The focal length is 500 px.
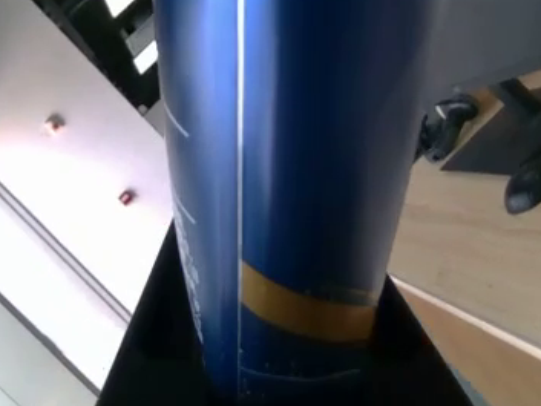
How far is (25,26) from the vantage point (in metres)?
2.970

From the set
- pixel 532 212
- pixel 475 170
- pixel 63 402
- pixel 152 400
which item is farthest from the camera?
pixel 63 402

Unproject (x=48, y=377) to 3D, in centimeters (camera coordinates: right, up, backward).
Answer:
(-106.8, -84.1, -226.9)

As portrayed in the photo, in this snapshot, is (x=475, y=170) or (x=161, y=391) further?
(x=475, y=170)

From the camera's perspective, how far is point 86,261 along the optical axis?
2.991 metres

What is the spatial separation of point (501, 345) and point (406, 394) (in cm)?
43.0

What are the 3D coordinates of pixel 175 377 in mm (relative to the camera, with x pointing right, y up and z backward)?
(-14, -27, -73)

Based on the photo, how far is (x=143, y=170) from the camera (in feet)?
10.015

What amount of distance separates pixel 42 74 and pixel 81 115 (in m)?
0.349

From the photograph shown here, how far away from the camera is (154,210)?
305.2 cm

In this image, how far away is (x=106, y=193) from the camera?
3.020 m

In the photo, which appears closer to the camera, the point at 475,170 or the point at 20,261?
the point at 475,170

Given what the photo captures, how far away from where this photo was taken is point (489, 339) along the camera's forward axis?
1.556 feet

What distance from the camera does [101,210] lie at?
118.66 inches

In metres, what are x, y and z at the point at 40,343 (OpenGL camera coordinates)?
(-1.099, -0.675, -2.263)

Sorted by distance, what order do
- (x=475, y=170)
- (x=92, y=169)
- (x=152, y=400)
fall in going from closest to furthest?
1. (x=152, y=400)
2. (x=475, y=170)
3. (x=92, y=169)

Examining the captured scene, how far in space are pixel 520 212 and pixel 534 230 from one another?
0.137 ft

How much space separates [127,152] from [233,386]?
3.120 meters

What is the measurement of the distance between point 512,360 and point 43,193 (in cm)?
300.2

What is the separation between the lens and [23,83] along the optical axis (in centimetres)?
296.3

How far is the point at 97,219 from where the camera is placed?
3.008 meters

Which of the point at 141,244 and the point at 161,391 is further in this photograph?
the point at 141,244

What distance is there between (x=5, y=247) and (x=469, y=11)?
9.375 ft
